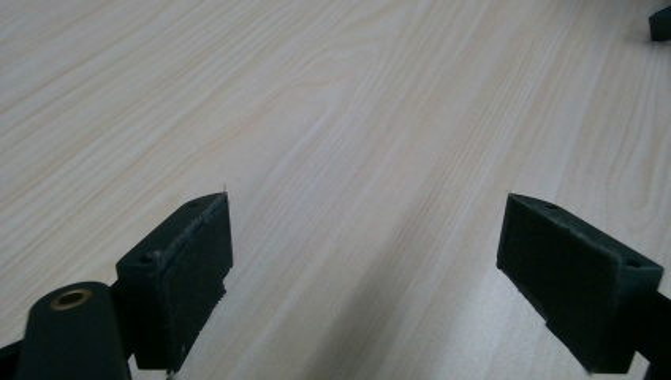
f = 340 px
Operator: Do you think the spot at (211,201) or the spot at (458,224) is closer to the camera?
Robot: The spot at (211,201).
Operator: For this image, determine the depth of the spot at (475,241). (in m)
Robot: Roughly 0.156 m.
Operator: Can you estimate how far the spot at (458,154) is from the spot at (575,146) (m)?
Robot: Roughly 0.065 m.
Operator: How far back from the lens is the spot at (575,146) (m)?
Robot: Roughly 0.183 m.
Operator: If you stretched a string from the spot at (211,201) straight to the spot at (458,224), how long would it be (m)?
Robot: Roughly 0.115 m.
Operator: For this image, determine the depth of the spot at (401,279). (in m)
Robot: Roughly 0.147 m.
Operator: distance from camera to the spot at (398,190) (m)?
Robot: Roughly 0.167 m.
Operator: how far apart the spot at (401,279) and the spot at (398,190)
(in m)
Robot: Roughly 0.043 m.
